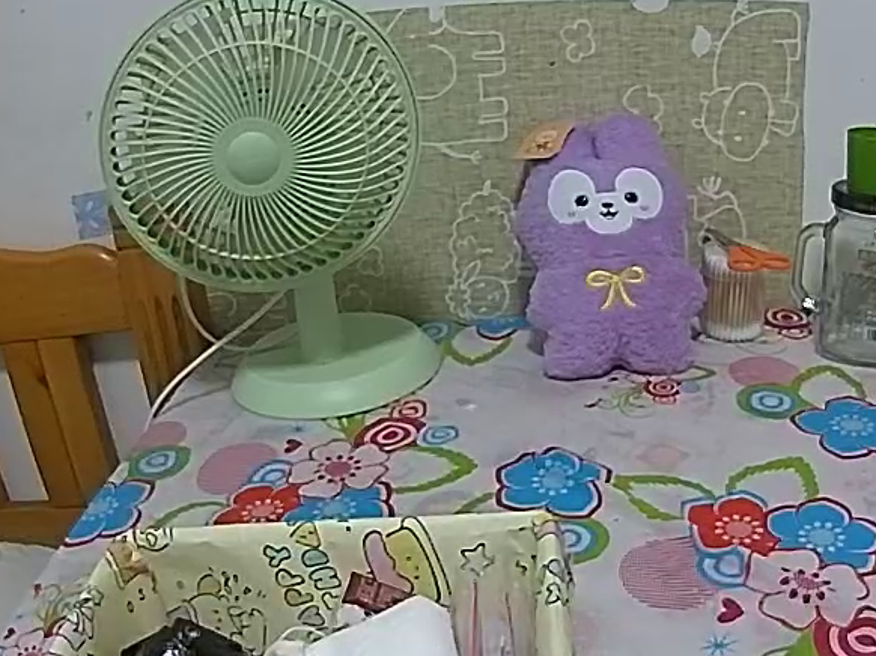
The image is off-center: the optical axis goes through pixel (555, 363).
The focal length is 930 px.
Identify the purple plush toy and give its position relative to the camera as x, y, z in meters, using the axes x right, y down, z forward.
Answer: (0.035, -0.084, 0.704)
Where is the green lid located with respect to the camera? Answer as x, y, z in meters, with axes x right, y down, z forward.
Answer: (0.233, -0.193, 0.663)
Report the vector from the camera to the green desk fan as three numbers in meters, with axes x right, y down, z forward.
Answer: (-0.198, -0.182, 0.543)
